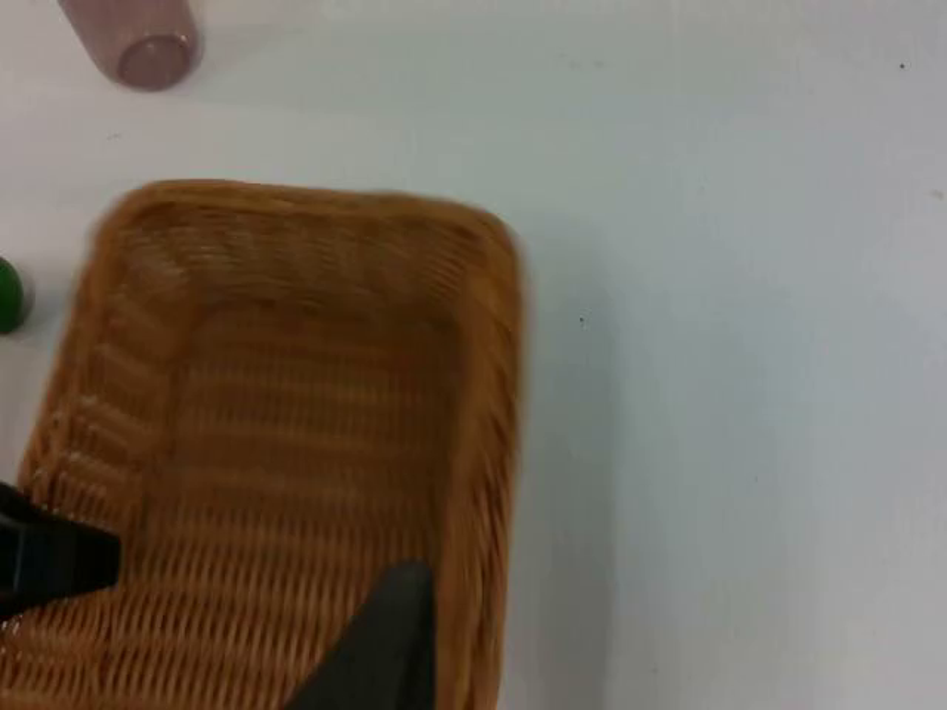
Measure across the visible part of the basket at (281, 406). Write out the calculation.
Physical size ~ 20.0 cm
Opposite edges: (31, 439), (511, 473)
Apparent size = sqrt((511 - 31)**2 + (473 - 439)**2) = 481 px
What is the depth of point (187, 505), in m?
0.422
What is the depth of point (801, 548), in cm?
40.9
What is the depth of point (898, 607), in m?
0.396
